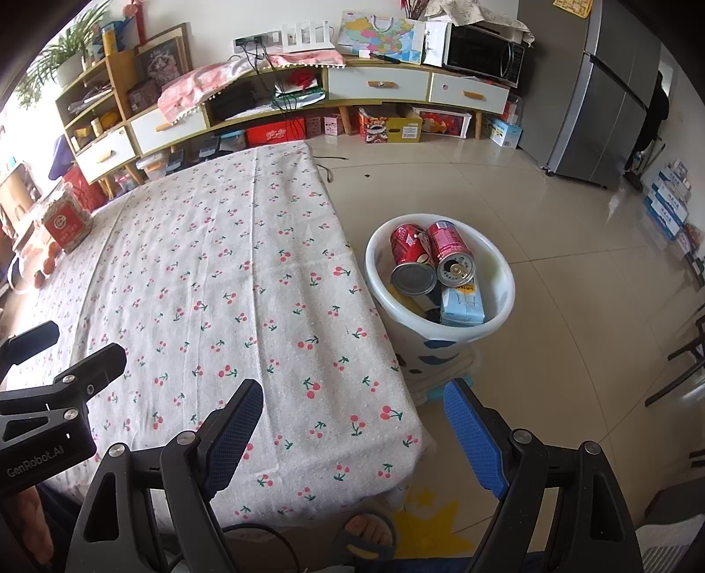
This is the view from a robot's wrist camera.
In this picture, how far from the camera is the can end-up located at 412,279? Roughly is fine. Spell it out.
two hundred ninety-five millimetres
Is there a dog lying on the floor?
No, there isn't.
I'm wondering how far the white plastic bin located at 500,273 is from the can end-up located at 412,279. Roughly is fine. Spell it out.
one hundred twenty-four millimetres
Guess how far the white plastic bin located at 500,273 is from the lens. Roughly is fine. Spell it out.
three hundred ten millimetres
Hey, which is nearer the camera, the light blue carton located at 462,303 or the spot at 173,360?
the spot at 173,360
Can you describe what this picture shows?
A gripper is held over a table with a cherry-print cloth, beside a white bin holding red cans and a light blue carton, in a room with a long low cabinet and a grey fridge.
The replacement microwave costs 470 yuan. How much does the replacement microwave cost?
The replacement microwave costs 470 yuan.
